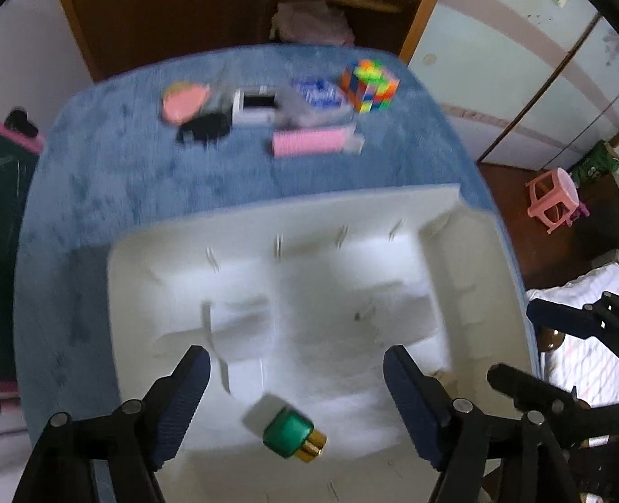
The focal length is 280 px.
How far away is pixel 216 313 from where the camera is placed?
0.22 metres

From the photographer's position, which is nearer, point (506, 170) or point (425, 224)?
point (425, 224)

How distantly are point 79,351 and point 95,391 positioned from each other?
44mm

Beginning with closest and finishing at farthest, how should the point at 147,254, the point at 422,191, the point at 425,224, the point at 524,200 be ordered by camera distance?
the point at 147,254 < the point at 422,191 < the point at 425,224 < the point at 524,200

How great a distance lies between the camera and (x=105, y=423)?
0.06 meters

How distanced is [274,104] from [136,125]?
0.19 m

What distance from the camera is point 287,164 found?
30.0 centimetres

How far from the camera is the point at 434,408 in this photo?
71mm

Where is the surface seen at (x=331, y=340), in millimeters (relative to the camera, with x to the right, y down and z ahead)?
(20, 78, 239)

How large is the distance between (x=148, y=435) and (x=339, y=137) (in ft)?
1.03

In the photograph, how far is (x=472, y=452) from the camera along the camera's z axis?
0.165 ft

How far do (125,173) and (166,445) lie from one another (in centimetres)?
31.4

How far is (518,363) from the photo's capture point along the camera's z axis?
0.599 ft

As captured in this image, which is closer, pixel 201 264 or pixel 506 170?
pixel 201 264

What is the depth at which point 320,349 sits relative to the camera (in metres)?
0.23

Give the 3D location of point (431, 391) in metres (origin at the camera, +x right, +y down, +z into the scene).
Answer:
(0.042, 0.046, 0.079)

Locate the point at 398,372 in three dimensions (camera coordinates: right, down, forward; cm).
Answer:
(3.6, 4.7, 9.9)

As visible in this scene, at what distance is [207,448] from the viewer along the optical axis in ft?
0.61

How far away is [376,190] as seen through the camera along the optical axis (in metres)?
0.30

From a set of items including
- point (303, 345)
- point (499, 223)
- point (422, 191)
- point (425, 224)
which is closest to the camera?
point (422, 191)

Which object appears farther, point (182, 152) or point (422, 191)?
point (182, 152)

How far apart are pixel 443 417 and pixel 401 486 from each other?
0.563 ft

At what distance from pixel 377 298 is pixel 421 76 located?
0.89m
